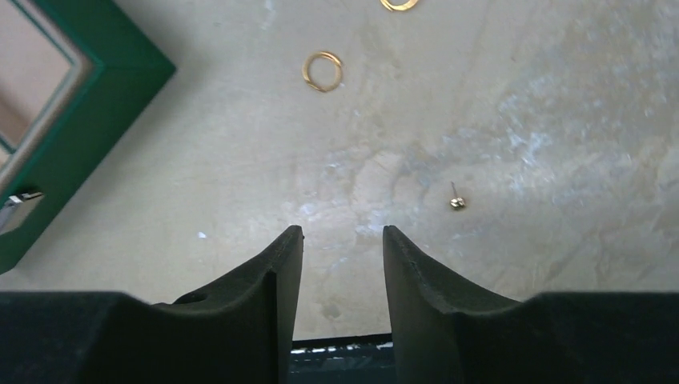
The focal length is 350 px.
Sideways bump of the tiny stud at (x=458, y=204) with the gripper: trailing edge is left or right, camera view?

left

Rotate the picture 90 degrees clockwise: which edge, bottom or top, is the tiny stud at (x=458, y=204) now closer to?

bottom

